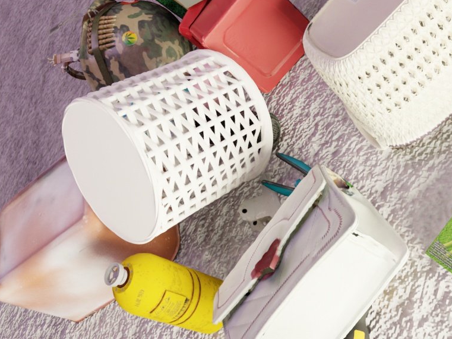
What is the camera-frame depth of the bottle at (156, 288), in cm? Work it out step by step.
Opposite edges: (104, 274), (213, 303)
Real size across the line of sight ≈ 13.3 cm
Apparent size = √((213 − 104)² + (303 − 274)²) = 113 px
Focal length ≈ 550 px
Depth = focal length × real size / apparent size = 550 × 13.3 / 113 = 64.7 cm
